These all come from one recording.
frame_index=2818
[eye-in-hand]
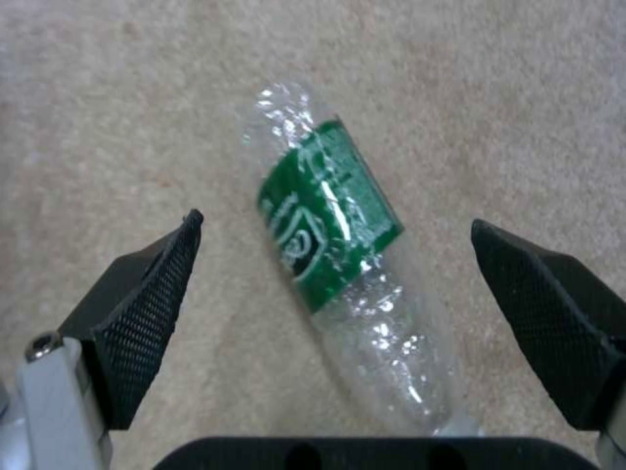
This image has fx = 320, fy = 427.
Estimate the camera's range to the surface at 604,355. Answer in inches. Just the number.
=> 2.8
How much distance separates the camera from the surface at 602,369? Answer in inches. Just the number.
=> 2.8
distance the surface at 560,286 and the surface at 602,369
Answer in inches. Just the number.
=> 0.7
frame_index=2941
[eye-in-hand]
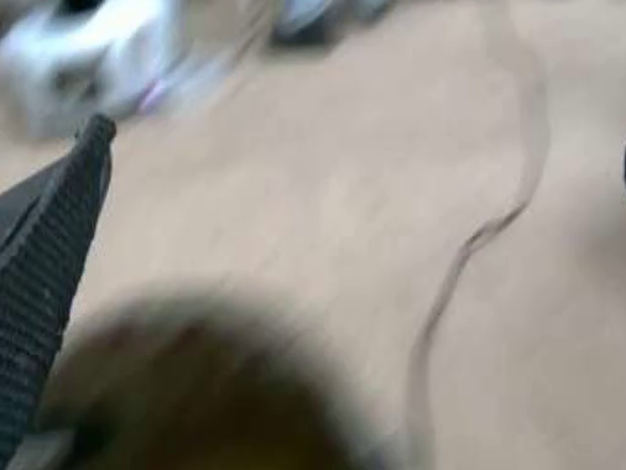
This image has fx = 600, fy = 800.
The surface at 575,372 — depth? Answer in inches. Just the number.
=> 32.7
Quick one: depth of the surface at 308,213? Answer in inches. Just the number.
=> 50.5
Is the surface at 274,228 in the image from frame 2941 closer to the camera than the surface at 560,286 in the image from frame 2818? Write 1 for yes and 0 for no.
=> 0
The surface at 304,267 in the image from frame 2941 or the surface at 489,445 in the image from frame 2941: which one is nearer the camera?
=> surface at 489,445 in the image from frame 2941
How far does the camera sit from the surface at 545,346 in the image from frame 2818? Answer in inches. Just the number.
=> 3.4
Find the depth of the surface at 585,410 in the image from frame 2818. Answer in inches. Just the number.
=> 3.0
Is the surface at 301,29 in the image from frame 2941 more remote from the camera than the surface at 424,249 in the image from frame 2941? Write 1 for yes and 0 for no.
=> 1
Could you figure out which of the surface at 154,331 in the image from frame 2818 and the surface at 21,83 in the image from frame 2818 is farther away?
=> surface at 21,83 in the image from frame 2818
